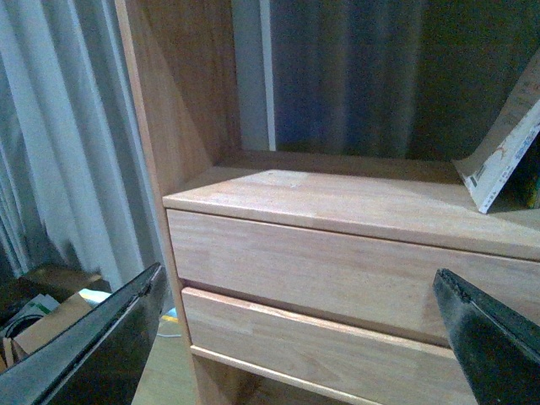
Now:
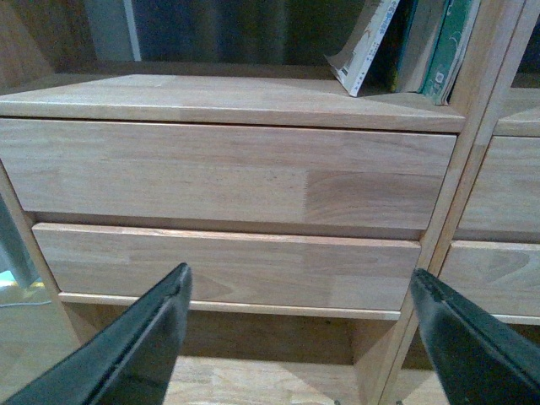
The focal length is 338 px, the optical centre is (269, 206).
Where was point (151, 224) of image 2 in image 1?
[274, 304]
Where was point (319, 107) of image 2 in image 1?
[444, 227]
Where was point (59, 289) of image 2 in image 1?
[191, 342]
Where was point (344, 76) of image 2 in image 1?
[473, 186]
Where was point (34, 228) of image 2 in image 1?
[183, 291]
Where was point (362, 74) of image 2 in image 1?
[493, 194]
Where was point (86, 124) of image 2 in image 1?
[236, 221]
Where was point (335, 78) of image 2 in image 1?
[462, 184]
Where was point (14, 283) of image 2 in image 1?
hidden
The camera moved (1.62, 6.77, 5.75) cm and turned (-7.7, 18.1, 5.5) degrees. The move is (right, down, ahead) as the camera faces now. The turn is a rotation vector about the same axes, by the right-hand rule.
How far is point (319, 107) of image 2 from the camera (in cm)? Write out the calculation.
Same point in image 1: (444, 227)
Lens distortion: small
Corrected for the turn = (444, 227) rotated by (7.7, -18.1, -5.5) degrees = (324, 171)
Shift in y = 171 − 107 = 64 px
Pixels from centre = 171 − 206 = -35 px
Depth = (focal length × move down − pixels from centre × move ahead) ÷ shift = (338 × 6.77 − (-35) × 5.75) ÷ 64 = (2288.26 − (-201.25)) ÷ 64 = 2489.51 ÷ 64 = 38.9 cm
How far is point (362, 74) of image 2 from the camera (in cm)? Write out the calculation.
Same point in image 1: (493, 194)
Lens distortion: small
Corrected for the turn = (493, 194) rotated by (7.7, -18.1, -5.5) degrees = (361, 138)
Shift in y = 138 − 74 = 64 px
Pixels from centre = 138 − 206 = -68 px
Depth = (focal length × move down − pixels from centre × move ahead) ÷ shift = (338 × 6.77 − (-68) × 5.75) ÷ 64 = (2288.26 − (-391)) ÷ 64 = 2679.26 ÷ 64 = 41.9 cm
